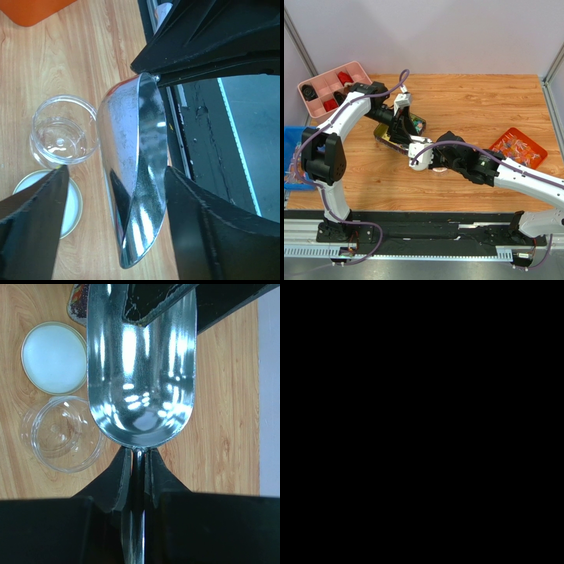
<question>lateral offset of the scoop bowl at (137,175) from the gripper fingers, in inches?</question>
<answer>0.4 inches right</answer>
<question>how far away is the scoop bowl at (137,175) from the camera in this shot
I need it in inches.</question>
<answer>5.0 inches</answer>
